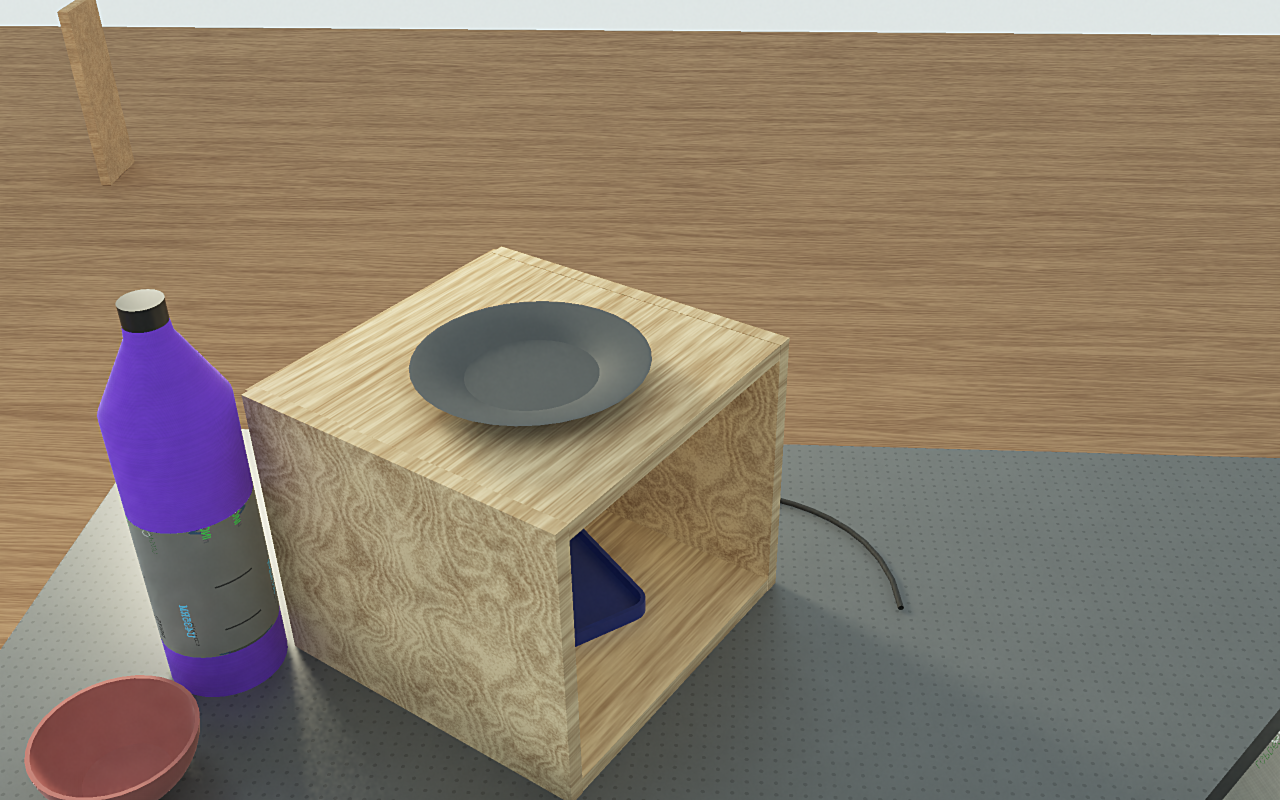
Say the depth of the bottle at (190, 505). Round it. -> Estimated at 34 in.
I need the actual distance from the bowl at (115, 741) to the plate at (530, 363), not the on-screen one. Round it. -> Around 16 in.
Distance of the bowl at (115, 741) from the lens? Round it. -> I'd estimate 36 in.
I want the one farther from the camera, the plate at (530, 363) or the point at (415, 281). -> The farther one is the point at (415, 281).
depth from camera for the point at (534, 232)
Round it. -> The depth is 145 in.
How much deeper does the point at (581, 70) sit in the image than the point at (943, 694)? Round it. -> 154 in farther.
